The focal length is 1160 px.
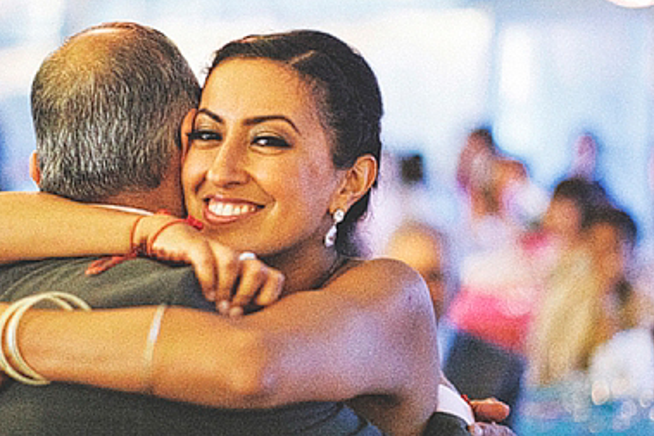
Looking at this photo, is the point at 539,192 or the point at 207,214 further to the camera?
the point at 539,192

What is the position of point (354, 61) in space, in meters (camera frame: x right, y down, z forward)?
(0.04, -0.24, 1.75)

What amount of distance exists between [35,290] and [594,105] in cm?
763

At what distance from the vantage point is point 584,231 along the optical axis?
509 centimetres

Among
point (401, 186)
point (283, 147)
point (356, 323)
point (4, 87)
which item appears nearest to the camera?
point (356, 323)

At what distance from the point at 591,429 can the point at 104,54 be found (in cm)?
329

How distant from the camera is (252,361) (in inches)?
45.9

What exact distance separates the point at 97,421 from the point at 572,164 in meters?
7.21

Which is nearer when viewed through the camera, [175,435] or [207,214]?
[175,435]

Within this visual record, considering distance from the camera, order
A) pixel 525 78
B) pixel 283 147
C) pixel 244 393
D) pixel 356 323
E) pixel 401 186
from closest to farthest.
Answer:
pixel 244 393
pixel 356 323
pixel 283 147
pixel 401 186
pixel 525 78

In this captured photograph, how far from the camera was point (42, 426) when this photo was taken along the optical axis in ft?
4.13

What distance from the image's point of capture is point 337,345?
4.30 feet

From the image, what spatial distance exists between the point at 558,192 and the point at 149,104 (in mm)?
4352

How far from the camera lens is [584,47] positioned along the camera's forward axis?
8.66 m

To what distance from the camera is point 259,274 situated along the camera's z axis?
1281 mm

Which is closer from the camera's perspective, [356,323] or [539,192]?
[356,323]

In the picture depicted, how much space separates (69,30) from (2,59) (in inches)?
18.5

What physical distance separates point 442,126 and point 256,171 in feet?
23.0

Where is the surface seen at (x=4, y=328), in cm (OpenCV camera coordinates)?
(-36, 12, 126)

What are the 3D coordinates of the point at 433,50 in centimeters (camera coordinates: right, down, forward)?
(78, -122, 857)

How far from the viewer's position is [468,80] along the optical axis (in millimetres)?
8713

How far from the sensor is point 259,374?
3.82 feet

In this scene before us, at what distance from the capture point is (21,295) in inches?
54.1
